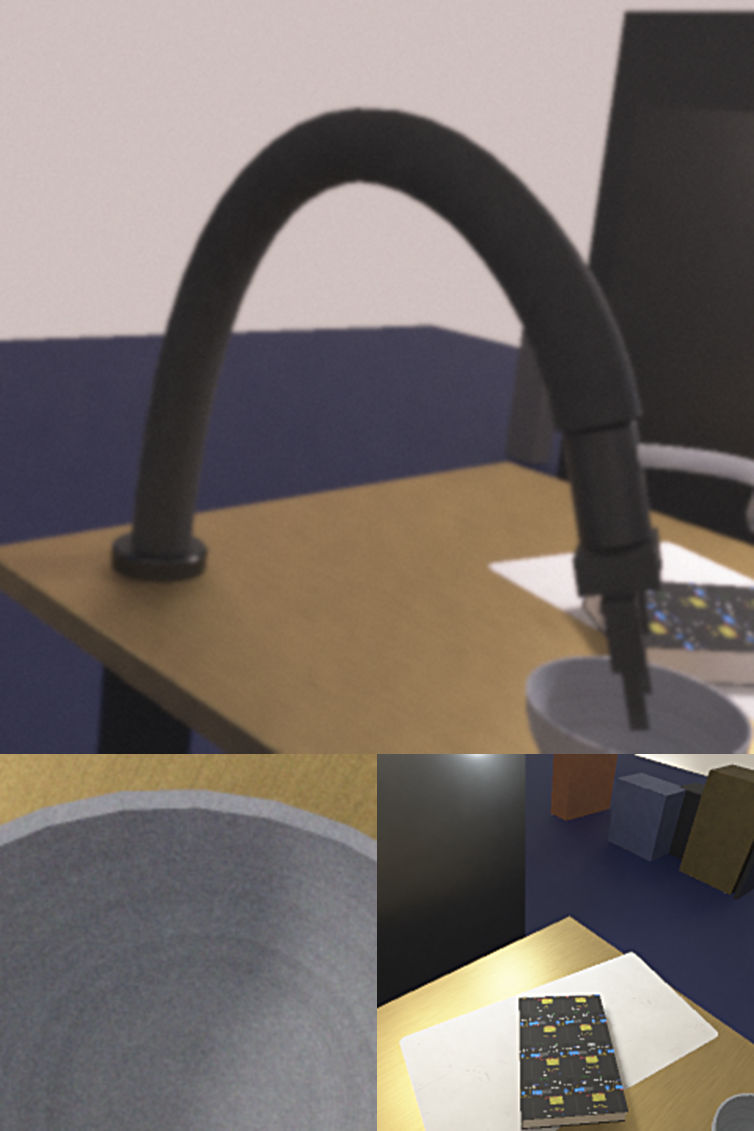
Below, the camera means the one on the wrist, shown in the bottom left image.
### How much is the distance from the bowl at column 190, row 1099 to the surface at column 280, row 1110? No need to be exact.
23 mm

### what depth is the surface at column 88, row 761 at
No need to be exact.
198 mm

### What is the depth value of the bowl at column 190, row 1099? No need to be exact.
200 mm

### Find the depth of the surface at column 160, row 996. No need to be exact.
198 mm

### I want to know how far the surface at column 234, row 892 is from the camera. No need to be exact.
175 mm

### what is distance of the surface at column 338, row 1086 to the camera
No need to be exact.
196 mm

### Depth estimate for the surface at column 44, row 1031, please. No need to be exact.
196 mm

